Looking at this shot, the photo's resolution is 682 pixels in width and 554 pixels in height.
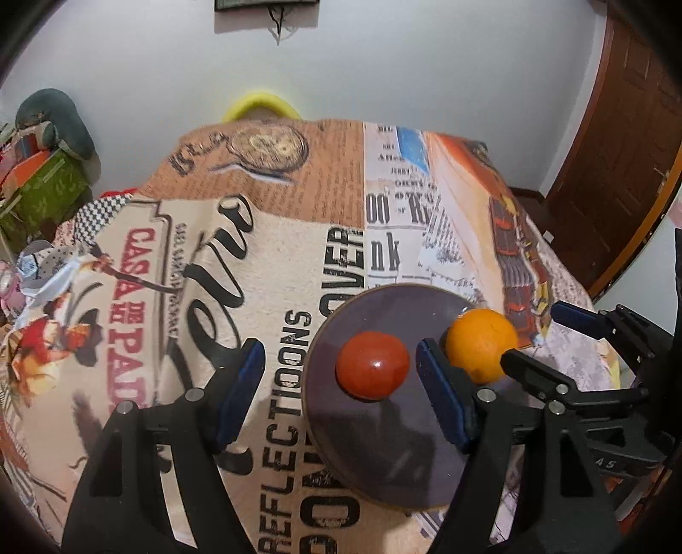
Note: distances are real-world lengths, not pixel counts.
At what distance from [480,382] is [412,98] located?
1.277m

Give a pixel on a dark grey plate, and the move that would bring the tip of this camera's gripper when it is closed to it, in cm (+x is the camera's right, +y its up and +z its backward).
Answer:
(384,452), offset (3.0, -9.1, -2.2)

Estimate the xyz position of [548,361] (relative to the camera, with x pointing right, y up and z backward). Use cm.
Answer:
(22.5, -9.5, -20.8)

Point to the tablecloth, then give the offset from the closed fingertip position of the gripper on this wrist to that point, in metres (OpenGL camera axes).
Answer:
[264, 264], offset (-0.076, 0.044, -0.123)

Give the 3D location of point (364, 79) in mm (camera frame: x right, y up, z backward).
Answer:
(101, 858, -915)

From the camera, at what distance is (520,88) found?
37.72 inches

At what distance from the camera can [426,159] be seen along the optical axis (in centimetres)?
39.5

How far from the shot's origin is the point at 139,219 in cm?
24.5

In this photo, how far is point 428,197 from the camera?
0.347 m

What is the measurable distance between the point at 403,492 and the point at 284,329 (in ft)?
0.527

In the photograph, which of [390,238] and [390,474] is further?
[390,238]

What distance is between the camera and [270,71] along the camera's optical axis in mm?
809

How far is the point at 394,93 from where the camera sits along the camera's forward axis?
3.253ft

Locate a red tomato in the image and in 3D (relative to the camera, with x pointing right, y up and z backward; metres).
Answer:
[373, 367], at (0.020, -0.058, -0.157)

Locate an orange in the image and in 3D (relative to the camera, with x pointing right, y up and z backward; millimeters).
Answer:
[482,345], at (105, -54, -171)

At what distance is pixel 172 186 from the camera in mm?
284

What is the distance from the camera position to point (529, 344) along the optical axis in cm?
22.1

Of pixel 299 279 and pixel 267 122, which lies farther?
pixel 267 122

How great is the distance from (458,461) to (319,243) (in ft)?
0.820

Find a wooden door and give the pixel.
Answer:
(618, 149)

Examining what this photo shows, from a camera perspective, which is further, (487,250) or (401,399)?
(487,250)

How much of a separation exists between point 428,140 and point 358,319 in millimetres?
387
